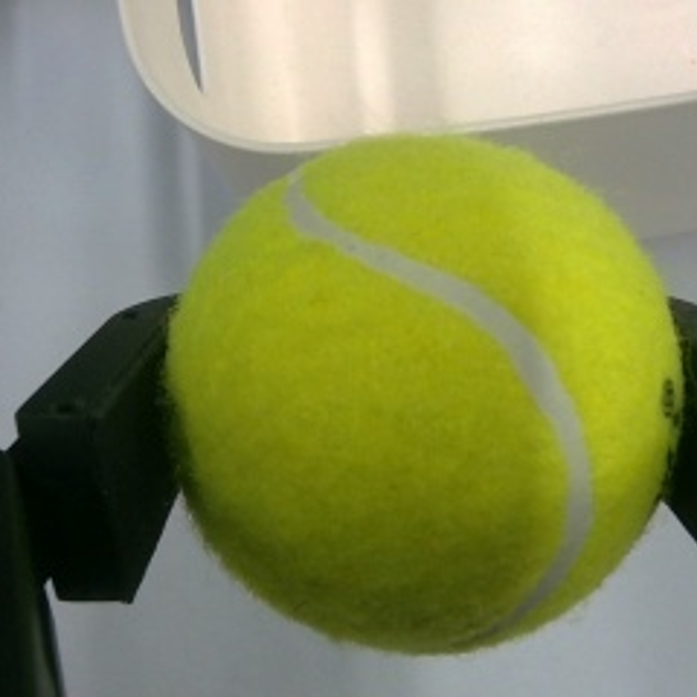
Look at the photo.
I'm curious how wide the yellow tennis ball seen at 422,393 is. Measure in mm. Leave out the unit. 65
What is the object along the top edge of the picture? It is a whitish plastic container with rounded corners.
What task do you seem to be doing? Moving a tennis ball, perhaps to or from a bin
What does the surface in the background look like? A plain, pale grey surface
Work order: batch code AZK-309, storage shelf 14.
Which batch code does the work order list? The work order lists batch code AZK-309.
